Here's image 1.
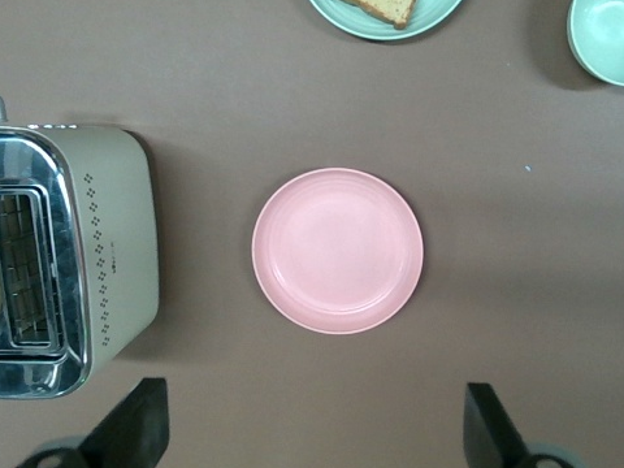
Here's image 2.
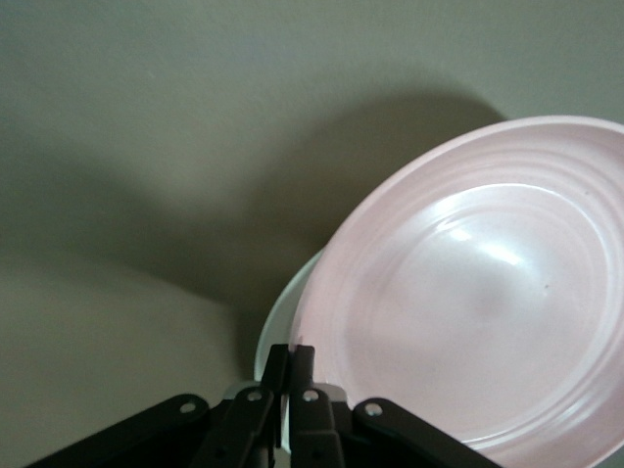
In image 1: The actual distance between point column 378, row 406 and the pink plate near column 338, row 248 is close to 8.2 inches.
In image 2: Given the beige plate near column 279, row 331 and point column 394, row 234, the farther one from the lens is the beige plate near column 279, row 331.
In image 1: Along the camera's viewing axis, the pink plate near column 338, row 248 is 23.9 inches out.
